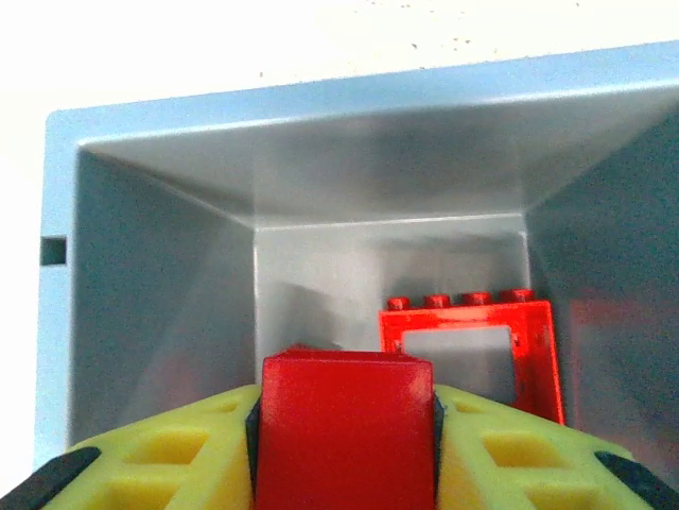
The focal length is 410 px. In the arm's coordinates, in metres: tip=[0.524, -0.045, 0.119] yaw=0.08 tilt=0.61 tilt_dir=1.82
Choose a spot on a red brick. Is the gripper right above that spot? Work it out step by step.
Red brick: at (345, 408)
Going straight down, the gripper lands at: (345, 406)
Error right in the picture ≈ 0.002 m
Error up in the picture ≈ 0.004 m
Picture right, in the arm's axes = (cos(yaw), sin(yaw)) = (cos(0.08), sin(0.08)) = (0.997, 0.080)
Picture up, in the arm's axes = (-sin(yaw), cos(yaw)) = (-0.080, 0.997)
Move = error right × picture right + error up × picture up = 0.002 × (0.997, 0.080) + 0.004 × (-0.080, 0.997) = (0.002, 0.004) m
New position = tip + move = (0.524, -0.045) + (0.002, 0.004) = (0.526, -0.041) m
Length of the move = √(0.002² + 0.004²) = 0.004 m
Lined up (within 0.02 m)? 0.004 < 0.02, so yes
